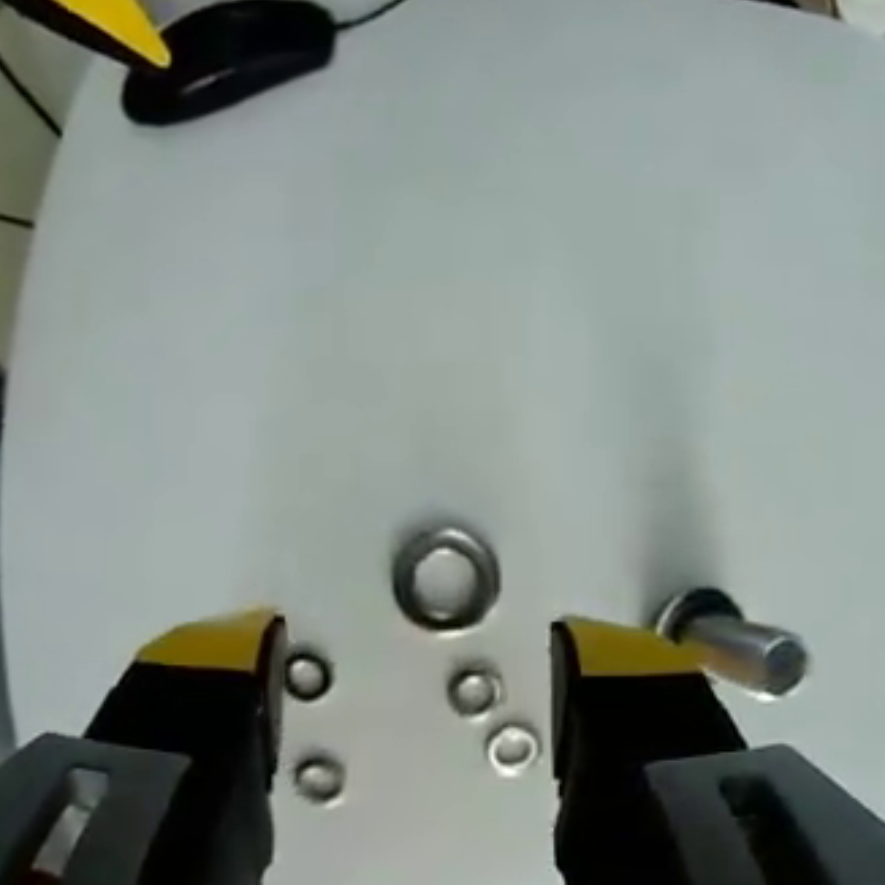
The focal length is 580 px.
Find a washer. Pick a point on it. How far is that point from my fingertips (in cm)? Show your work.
Where the fingertips would meet: at (408, 637), depth ~ 12.5 cm
Washer: at (441, 538), depth ~ 18.4 cm
Ahead = object depth - fingertip depth = 18.4 - 12.5 = 5.9 cm
Right of the fingertips ~ 1.2 cm
Down from the fingertips ~ -0.7 cm
Total distance = sqrt(ahead**2 + right**2 + down**2) = sqrt(5.9**2 + 1.2**2 + (-0.7)**2) = 6.1 cm
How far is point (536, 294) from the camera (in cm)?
20.6
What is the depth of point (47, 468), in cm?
20.4
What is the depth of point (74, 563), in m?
0.192
